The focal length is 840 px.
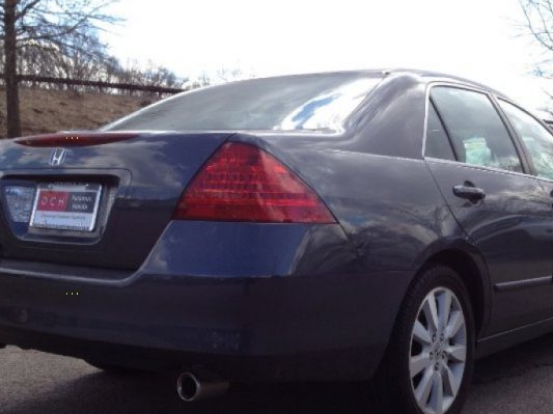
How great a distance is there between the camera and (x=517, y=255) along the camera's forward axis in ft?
13.3

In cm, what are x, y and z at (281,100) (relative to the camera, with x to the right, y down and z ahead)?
(2, -47, 377)

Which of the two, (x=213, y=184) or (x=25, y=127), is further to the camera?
(x=25, y=127)

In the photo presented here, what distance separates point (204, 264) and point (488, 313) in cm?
163

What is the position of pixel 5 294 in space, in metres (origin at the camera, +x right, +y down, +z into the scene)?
(-1.02, 0.33, 3.16)

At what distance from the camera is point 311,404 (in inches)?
155

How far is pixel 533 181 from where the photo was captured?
4482 millimetres

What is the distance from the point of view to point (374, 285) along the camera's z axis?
120 inches

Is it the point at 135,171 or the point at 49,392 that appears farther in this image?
the point at 49,392

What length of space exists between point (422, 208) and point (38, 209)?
4.94 feet

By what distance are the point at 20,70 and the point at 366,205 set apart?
68.5 feet

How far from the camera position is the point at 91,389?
416 cm

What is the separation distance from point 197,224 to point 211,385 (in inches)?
21.2

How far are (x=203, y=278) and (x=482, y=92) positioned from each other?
2353mm

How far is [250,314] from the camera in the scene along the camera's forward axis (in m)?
2.72

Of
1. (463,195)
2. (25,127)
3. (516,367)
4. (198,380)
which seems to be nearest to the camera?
(198,380)

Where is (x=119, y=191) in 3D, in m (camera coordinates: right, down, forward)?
(-0.56, -0.06, 3.00)

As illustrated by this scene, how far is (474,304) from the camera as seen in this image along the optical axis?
3.80 m

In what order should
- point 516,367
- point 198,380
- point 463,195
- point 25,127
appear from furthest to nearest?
point 25,127 > point 516,367 > point 463,195 > point 198,380

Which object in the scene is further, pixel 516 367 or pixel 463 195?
pixel 516 367

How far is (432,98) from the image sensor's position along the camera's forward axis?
12.8 ft

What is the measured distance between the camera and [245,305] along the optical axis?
2712 mm

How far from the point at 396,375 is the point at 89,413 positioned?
144 cm
